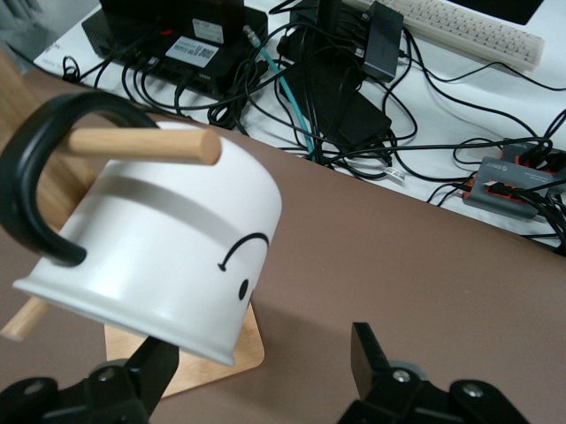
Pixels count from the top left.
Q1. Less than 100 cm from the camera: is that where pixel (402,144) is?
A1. yes

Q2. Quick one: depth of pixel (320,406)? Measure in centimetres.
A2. approx. 35.5 cm

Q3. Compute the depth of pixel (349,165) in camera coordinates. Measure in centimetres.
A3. approx. 51.4 cm

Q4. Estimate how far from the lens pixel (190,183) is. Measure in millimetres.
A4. approx. 134 mm

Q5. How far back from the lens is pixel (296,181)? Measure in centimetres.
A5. approx. 48.2 cm

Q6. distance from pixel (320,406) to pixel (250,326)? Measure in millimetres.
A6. approx. 110 mm

